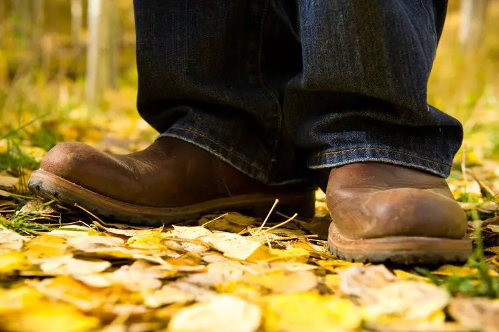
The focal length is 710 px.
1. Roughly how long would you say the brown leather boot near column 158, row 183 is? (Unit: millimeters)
around 292 millimeters
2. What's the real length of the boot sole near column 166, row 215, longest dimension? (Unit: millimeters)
around 292 millimeters
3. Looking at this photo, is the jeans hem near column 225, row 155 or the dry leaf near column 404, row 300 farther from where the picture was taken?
the jeans hem
